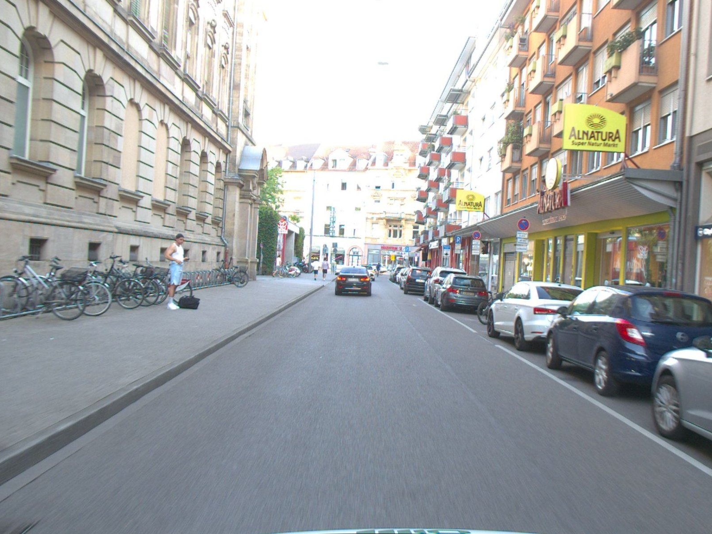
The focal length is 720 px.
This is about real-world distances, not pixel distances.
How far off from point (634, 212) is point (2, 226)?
1633cm

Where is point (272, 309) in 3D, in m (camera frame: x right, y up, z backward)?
(-2.38, -1.16, -20.55)

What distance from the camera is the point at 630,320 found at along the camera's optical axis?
9.35 meters

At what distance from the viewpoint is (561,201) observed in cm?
2265

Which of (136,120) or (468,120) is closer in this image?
(136,120)

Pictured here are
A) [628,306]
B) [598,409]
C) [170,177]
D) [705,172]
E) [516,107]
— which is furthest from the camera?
[516,107]

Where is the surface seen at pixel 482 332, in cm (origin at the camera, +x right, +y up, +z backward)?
(322, -158, -1820)

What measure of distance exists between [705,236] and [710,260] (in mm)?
610

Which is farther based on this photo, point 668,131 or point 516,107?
point 516,107

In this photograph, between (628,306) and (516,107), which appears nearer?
(628,306)

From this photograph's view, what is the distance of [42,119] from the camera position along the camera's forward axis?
16829mm

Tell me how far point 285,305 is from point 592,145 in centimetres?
1037

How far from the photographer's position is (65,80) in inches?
684

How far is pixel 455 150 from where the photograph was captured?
6666cm

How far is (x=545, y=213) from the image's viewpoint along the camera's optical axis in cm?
2765

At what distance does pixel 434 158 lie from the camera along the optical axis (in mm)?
77464

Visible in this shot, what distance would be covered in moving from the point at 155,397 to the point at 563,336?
675 centimetres

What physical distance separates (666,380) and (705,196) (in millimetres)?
11452

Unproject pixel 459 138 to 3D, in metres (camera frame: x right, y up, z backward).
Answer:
(9.14, 10.80, -63.01)

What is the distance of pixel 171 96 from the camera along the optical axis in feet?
83.9

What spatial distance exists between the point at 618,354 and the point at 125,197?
16.9 m

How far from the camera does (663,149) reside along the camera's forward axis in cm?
1931

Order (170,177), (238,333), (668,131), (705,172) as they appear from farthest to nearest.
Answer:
(170,177), (668,131), (705,172), (238,333)
